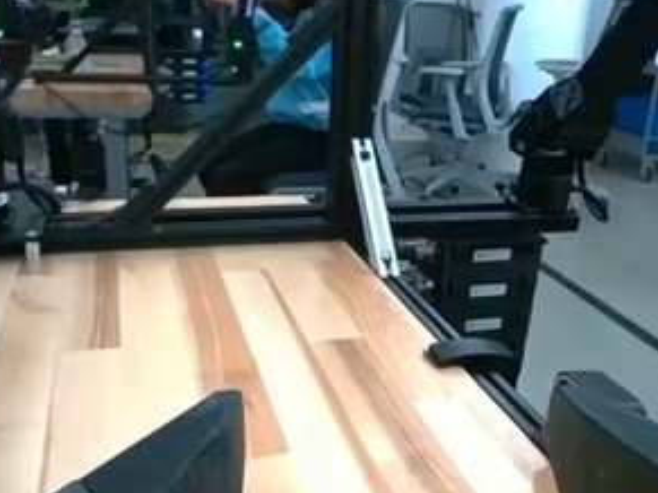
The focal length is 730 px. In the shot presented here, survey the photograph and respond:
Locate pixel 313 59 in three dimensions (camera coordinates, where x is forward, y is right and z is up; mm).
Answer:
(750, -16, 186)

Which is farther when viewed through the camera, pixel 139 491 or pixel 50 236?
pixel 50 236

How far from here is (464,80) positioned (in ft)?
13.345

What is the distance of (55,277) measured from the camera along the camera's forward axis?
645mm

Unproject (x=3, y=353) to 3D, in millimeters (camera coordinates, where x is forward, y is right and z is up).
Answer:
(506, -226, -75)

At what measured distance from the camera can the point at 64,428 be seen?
42.0cm

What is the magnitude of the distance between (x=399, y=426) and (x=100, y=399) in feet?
0.613

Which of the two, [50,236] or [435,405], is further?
[50,236]

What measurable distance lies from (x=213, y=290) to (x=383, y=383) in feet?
0.671

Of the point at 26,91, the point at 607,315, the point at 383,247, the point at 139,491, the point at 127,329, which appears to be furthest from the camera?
the point at 607,315

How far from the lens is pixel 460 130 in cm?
408.8

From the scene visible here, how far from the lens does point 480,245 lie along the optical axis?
817mm

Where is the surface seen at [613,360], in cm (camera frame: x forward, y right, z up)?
(248.1, 97.9, -39.4)

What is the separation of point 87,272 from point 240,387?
254 millimetres

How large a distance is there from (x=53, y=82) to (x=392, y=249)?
142.9 cm

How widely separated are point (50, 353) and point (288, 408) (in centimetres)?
18.0

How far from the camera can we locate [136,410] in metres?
0.443

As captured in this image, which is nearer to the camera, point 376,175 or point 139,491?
point 139,491

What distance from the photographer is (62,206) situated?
774mm

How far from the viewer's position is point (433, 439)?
42.6 cm

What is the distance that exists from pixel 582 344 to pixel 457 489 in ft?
7.777

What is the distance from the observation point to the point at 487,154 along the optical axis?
4127 millimetres

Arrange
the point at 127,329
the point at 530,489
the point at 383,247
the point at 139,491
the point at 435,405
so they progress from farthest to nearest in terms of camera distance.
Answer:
the point at 383,247
the point at 127,329
the point at 435,405
the point at 530,489
the point at 139,491
